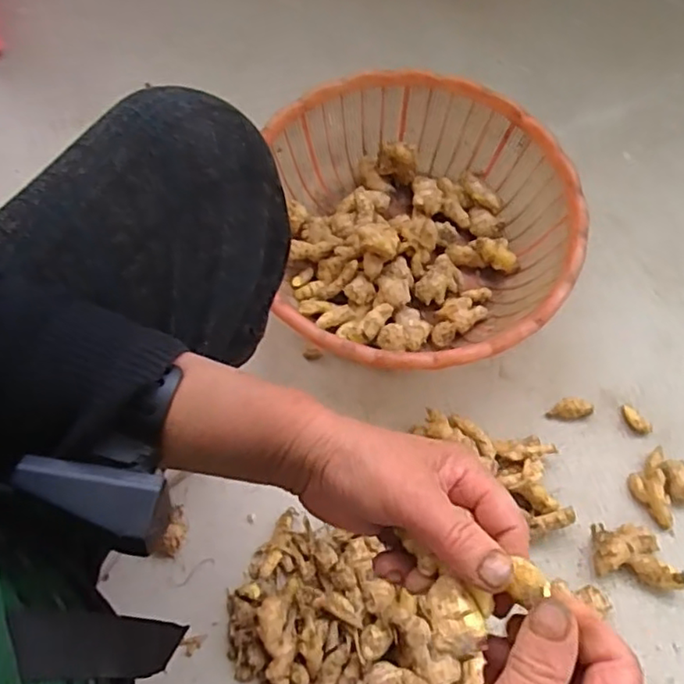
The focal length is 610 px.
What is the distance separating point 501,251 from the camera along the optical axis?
714 mm

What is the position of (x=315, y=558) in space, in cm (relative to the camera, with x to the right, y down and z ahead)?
(-2.5, 21.1, 59.7)

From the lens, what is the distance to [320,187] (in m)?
0.771

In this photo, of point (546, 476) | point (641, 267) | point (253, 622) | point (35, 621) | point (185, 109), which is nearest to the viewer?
point (35, 621)

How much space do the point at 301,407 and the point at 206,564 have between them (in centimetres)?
38.2

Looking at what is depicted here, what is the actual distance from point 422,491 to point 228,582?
40.4 cm

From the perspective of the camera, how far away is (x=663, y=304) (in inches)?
28.84

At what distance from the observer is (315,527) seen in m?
0.614

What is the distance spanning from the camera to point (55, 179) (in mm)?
349

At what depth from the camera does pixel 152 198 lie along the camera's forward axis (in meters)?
0.340

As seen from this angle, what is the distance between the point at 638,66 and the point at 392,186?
0.413m

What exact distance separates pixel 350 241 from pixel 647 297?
36.1 cm

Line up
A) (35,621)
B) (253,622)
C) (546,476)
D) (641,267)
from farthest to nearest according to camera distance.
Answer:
(641,267) → (546,476) → (253,622) → (35,621)

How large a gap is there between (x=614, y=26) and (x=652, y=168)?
234 millimetres

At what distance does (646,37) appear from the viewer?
872mm

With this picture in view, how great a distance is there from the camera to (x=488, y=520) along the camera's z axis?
0.287m

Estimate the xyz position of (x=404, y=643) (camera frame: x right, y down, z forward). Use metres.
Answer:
(0.055, 0.266, 0.542)

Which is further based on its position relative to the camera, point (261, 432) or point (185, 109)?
point (185, 109)

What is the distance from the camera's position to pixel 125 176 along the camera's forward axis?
1.109ft

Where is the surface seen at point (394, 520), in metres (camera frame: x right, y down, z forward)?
(0.023, 0.079, 0.272)

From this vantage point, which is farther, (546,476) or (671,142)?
(671,142)

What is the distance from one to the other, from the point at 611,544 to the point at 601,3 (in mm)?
760

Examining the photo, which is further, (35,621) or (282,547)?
(282,547)
